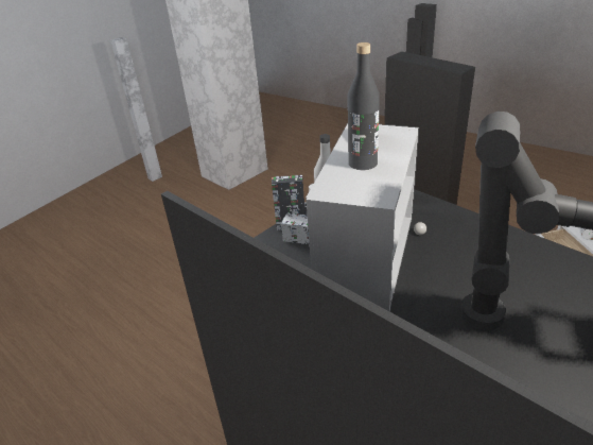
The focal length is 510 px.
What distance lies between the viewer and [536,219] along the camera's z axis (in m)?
1.02

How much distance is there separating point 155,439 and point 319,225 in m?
1.42

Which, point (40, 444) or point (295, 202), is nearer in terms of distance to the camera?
point (295, 202)

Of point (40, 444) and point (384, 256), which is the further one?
point (40, 444)

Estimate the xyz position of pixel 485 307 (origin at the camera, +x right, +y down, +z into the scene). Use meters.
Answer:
(0.467, 0.209, 1.215)

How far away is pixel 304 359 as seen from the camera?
1.19 metres

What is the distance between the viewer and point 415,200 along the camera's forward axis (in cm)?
174.1

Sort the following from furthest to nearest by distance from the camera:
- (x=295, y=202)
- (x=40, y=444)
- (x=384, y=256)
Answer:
(x=40, y=444), (x=295, y=202), (x=384, y=256)

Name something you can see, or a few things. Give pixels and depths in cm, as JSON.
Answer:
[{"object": "bottle", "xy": [363, 115], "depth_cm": 119.6}, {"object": "box", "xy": [288, 197], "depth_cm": 158.0}]

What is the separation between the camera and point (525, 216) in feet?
3.35

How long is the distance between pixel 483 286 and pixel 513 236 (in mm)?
452

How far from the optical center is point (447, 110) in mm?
2784

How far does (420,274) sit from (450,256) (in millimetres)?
127

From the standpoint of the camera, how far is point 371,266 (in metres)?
1.24

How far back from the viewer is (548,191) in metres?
1.02

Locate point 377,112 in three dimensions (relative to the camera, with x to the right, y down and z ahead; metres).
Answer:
(0.196, -0.265, 1.208)

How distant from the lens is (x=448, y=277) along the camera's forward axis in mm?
1402

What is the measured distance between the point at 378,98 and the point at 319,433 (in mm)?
871
